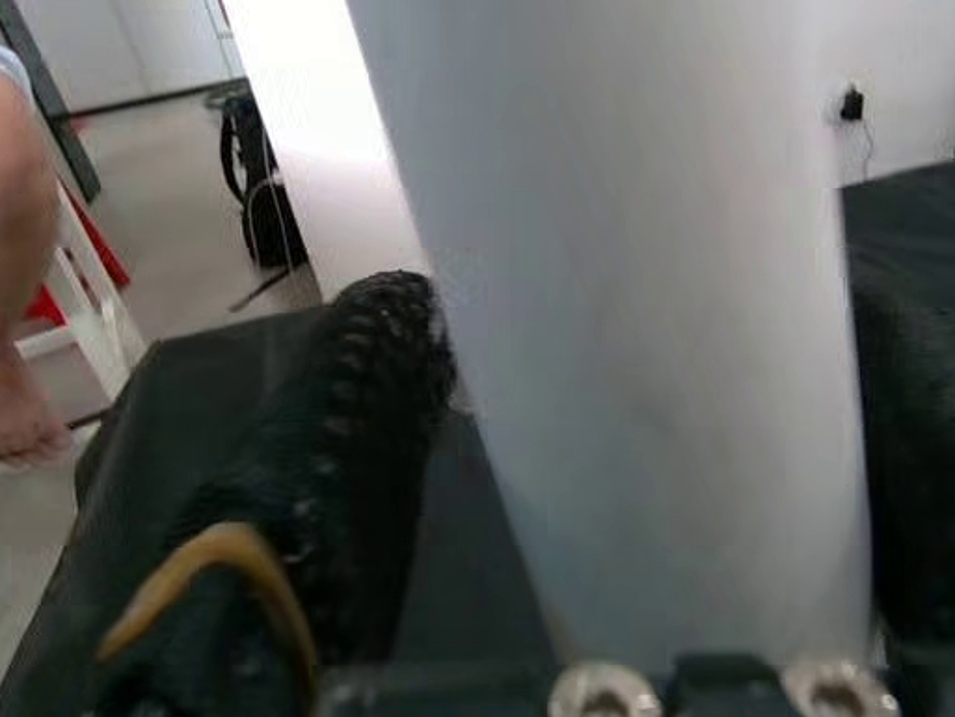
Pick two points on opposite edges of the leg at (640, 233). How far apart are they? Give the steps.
Actual size ≈ 3.4 cm
Endpoints: (429, 263), (839, 206)
Size in pixels = √((839 − 429)² + (263 − 206)²) = 414 px
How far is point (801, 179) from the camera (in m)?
0.058
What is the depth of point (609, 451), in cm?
6.1
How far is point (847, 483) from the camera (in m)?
0.064
